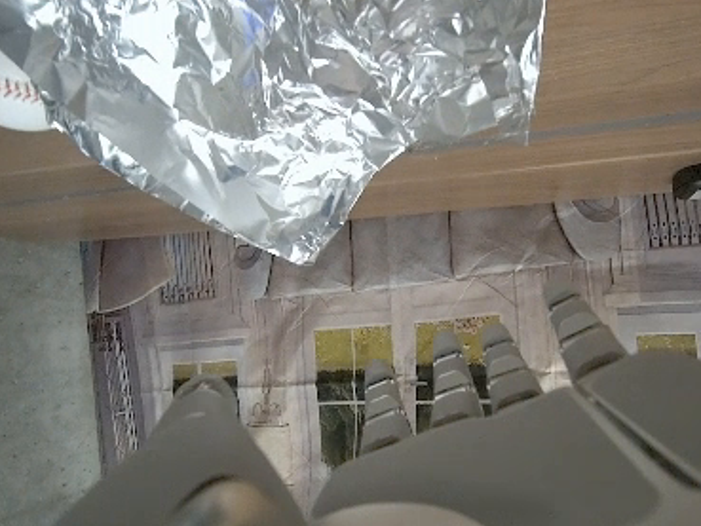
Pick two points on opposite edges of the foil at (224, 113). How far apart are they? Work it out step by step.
Physical size ~ 23.2 cm
Opposite edges: (50, 113), (530, 113)
Apparent size = 530 - 50 = 480 px
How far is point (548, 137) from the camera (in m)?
0.45
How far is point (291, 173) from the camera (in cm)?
26.7
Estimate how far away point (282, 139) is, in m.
0.25
